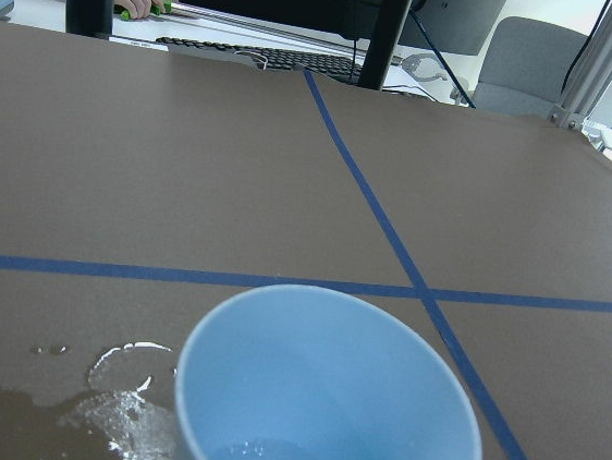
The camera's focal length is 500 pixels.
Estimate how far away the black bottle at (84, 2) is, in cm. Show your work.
Real span ≈ 6.9 cm
Edges: (65, 2), (112, 3)
Span in the image = √((112 - 65)² + (3 - 2)²) = 47 px
Depth = focal length × real span / span in the image = 500 × 6.9 / 47 = 73.4 cm
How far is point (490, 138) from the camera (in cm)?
59.9
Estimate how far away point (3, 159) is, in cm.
33.0
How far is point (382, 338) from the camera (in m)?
0.16
